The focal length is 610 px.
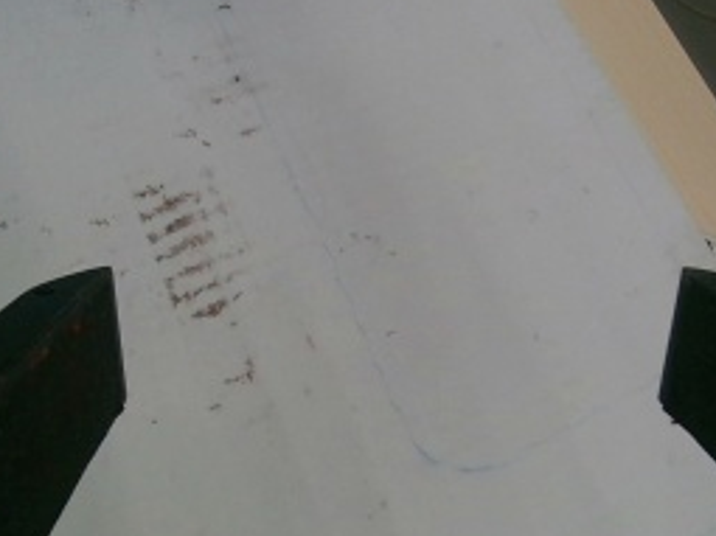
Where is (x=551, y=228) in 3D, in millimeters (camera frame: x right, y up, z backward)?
(103, 21, -331)

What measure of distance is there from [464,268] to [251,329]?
112mm

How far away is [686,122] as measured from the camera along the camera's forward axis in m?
0.387

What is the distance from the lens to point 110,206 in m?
0.287

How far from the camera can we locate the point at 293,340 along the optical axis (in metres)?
0.286

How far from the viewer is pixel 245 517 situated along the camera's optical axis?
0.259 m

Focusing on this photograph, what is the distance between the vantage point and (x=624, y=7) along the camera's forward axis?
0.401 meters

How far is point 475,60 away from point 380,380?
195 millimetres

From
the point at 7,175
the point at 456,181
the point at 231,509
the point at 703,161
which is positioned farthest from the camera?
the point at 703,161

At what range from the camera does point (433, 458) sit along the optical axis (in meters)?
0.283

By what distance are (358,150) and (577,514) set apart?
207 millimetres

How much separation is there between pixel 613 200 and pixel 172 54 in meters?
0.253

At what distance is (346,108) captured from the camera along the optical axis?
1.078 feet

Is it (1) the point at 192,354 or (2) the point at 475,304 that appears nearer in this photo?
(1) the point at 192,354

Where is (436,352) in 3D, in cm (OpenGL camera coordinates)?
(3.8, -4.1, -29.8)

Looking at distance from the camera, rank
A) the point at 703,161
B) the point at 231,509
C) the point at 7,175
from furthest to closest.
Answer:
the point at 703,161
the point at 7,175
the point at 231,509

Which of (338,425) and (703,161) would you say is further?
(703,161)

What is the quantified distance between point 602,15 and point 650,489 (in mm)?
284

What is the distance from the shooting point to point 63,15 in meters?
0.312

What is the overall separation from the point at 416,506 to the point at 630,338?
141 mm

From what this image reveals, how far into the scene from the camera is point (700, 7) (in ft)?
4.466

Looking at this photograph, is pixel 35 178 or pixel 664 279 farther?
pixel 664 279

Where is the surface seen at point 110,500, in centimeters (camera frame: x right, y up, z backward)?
(-10.3, -9.7, -25.1)
